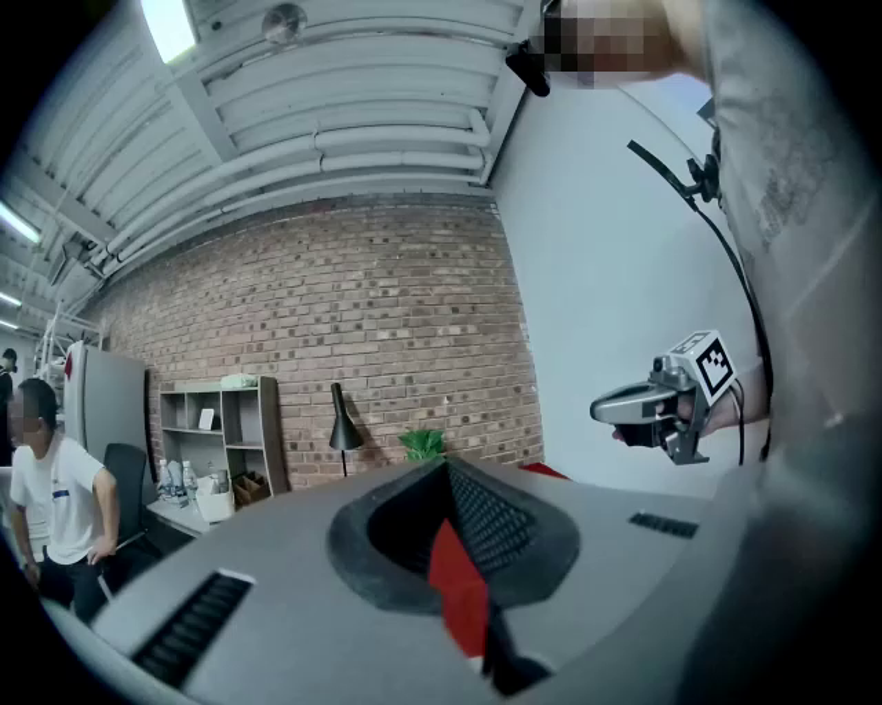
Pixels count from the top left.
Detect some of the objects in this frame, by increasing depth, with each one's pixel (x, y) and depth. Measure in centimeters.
black lamp: [345, 437]; 74.0 cm
green plant: [421, 444]; 86.0 cm

